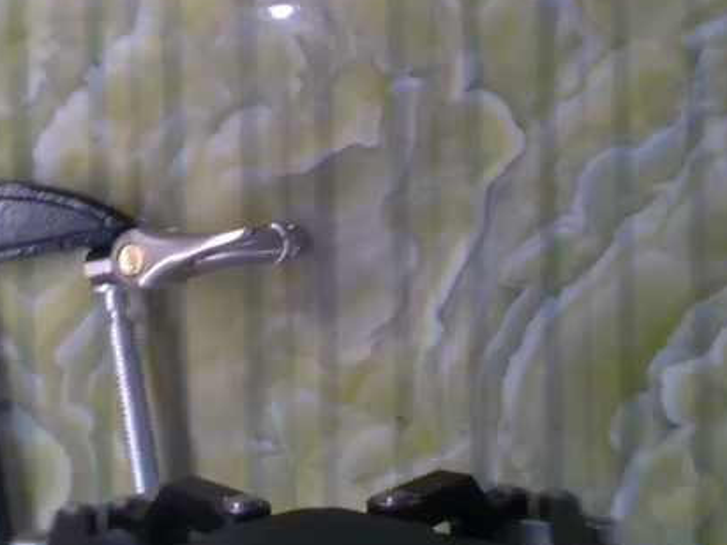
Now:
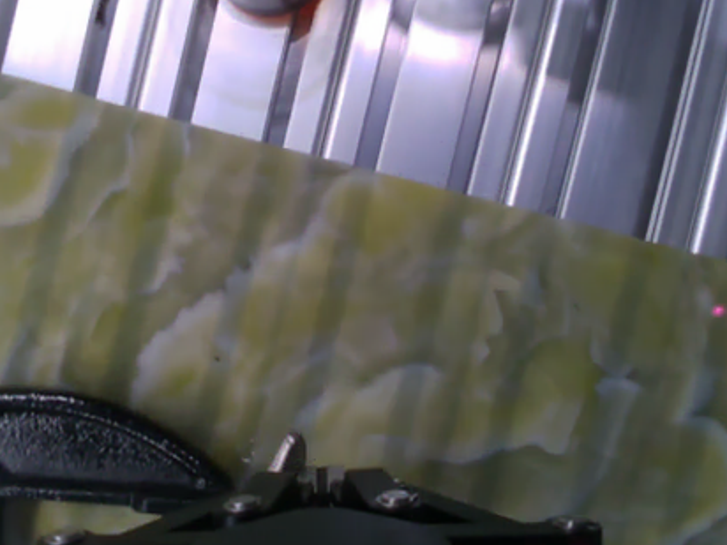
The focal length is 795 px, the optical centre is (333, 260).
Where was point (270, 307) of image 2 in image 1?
[125, 90]
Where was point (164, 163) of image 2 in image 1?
[14, 0]
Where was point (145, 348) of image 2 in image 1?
[37, 144]
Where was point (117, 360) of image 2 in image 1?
[18, 159]
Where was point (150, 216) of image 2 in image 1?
[15, 43]
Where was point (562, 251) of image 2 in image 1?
out of view
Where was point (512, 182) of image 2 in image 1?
out of view
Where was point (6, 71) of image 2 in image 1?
out of view
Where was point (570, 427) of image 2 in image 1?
[377, 124]
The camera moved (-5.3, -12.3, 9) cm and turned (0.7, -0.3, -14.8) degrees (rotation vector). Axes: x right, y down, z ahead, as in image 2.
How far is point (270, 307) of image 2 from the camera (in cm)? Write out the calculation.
Match in image 1: (125, 90)
Lens distortion: small
Corrected for the turn = (125, 90) rotated by (-0.7, 0.3, 14.8) degrees = (179, 54)
Parallax in y = 54 - 307 = -253 px
Pixels from centre = 54 - 260 = -206 px
Depth = (focal length * move down - pixels from centre * move ahead) / parallax = (795 * (-12.3) - (-206) * 9) / (-253) = (-9778.5 - (-1854)) / (-253) = -7924.5 / (-253) = 31.3 cm
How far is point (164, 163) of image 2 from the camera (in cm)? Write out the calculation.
Match in image 1: (14, 0)
Lens distortion: small
Corrected for the turn = (14, 0) rotated by (-0.7, 0.3, 14.8) degrees = (95, -61)
Parallax in y = -61 - 163 = -224 px
Pixels from centre = -61 - 260 = -321 px
Depth = (focal length * move down - pixels from centre * move ahead) / parallax = (795 * (-12.3) - (-321) * 9) / (-224) = (-9778.5 - (-2889)) / (-224) = -6889.5 / (-224) = 30.8 cm
